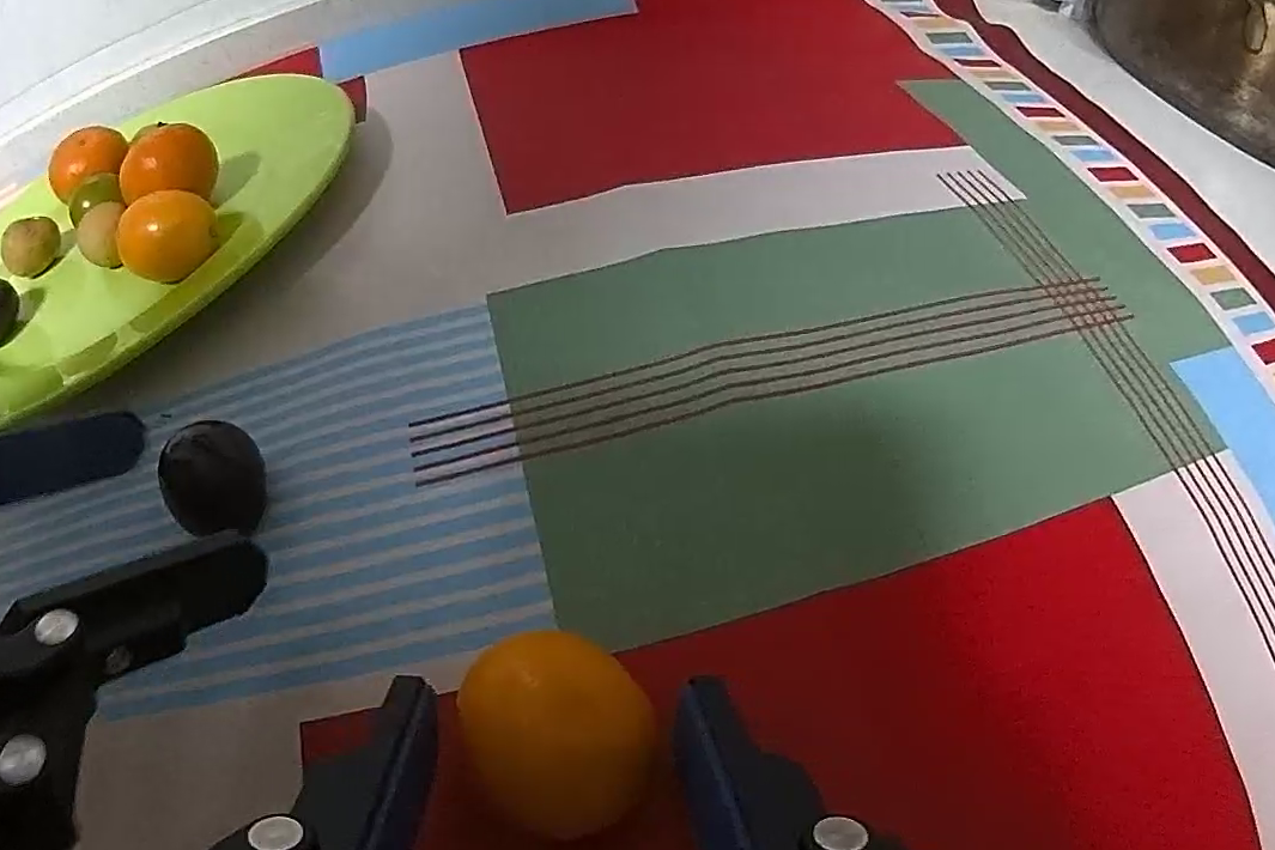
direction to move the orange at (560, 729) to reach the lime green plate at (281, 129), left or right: left
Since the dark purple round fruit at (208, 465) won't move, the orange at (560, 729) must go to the left in the image to meet it.
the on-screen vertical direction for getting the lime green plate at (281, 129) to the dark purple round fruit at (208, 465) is down
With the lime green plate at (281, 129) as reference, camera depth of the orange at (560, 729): closer.
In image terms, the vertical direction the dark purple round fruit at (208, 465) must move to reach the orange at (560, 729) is down.
